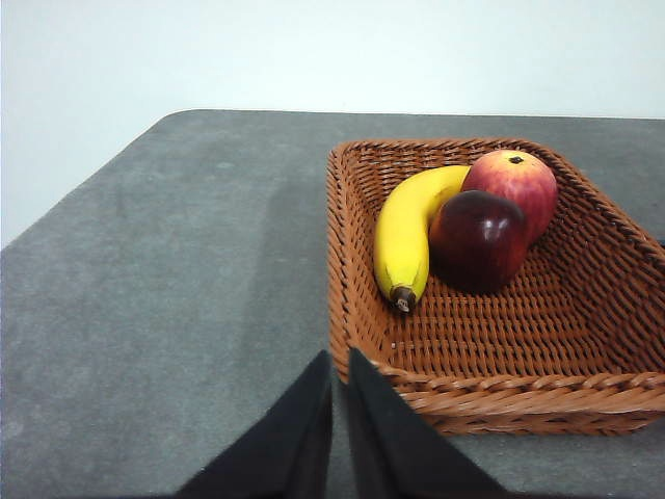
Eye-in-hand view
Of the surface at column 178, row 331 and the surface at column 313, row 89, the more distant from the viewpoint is the surface at column 313, row 89.
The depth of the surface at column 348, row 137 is 64 cm.
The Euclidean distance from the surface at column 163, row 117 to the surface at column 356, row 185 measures 43 cm.
